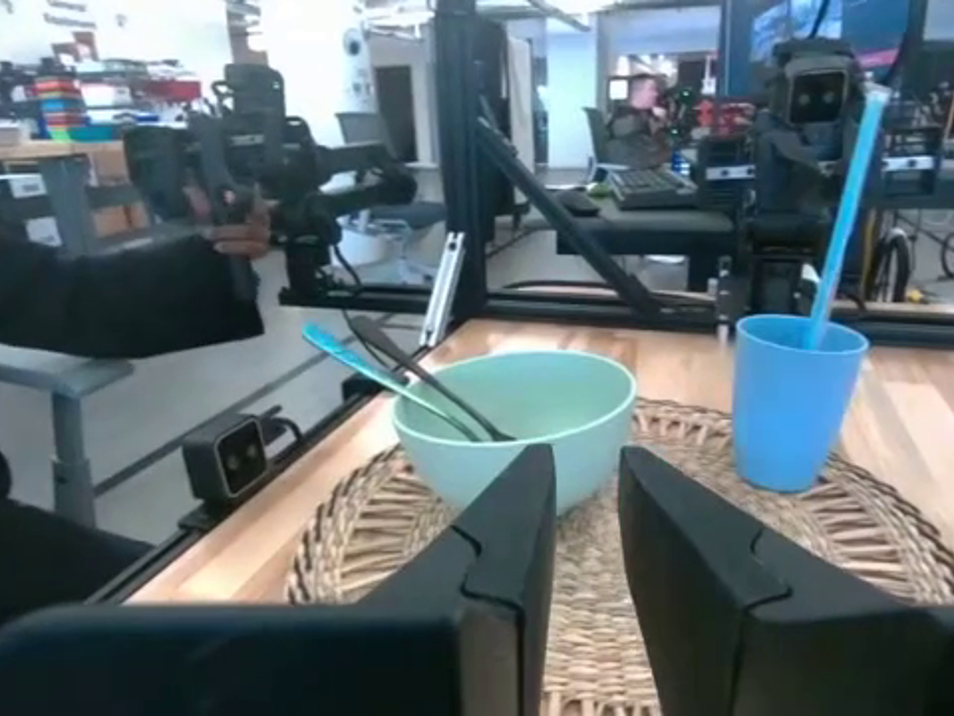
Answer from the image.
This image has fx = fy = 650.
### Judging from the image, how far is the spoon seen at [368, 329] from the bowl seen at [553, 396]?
0.142 metres.

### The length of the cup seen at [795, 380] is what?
0.120 metres.

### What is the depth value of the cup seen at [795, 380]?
0.390 metres.

